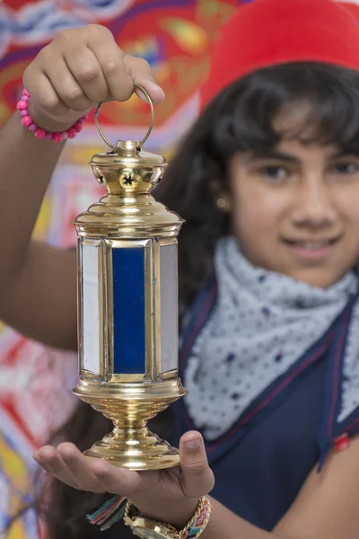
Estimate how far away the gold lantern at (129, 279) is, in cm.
113.7
